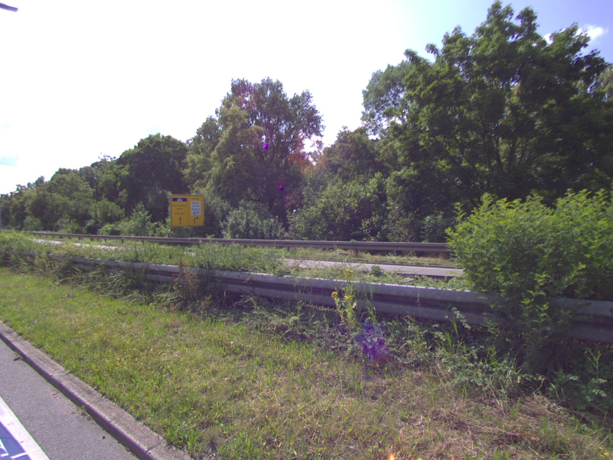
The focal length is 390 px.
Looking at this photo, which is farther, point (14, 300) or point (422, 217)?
point (422, 217)

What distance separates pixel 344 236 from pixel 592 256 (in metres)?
18.8

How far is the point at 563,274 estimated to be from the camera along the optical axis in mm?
2786

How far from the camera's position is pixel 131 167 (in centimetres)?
6773

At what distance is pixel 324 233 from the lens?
75.4 ft

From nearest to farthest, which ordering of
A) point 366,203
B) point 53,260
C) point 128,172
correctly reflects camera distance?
1. point 53,260
2. point 366,203
3. point 128,172

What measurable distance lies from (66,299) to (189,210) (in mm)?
21266

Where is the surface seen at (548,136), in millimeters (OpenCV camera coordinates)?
(8365, -3152, 13683)

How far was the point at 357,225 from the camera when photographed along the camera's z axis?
72.7ft

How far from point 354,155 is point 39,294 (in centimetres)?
3956

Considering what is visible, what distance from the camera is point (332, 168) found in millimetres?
54989

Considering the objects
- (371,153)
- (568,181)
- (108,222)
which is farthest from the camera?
(108,222)

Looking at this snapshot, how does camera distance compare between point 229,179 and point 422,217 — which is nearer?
point 422,217

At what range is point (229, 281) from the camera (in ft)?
18.0

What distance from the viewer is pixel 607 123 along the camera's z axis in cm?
1304

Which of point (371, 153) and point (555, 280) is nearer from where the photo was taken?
point (555, 280)

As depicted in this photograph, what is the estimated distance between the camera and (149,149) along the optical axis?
64.2 m

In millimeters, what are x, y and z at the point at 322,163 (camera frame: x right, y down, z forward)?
(2246, -9081, 54687)

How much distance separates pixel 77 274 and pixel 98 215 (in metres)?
47.9

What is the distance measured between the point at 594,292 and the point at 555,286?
0.92ft

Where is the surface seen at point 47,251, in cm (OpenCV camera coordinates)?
(-712, 57, 1039)

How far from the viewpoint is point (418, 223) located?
1683cm

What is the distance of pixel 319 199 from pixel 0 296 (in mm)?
16909
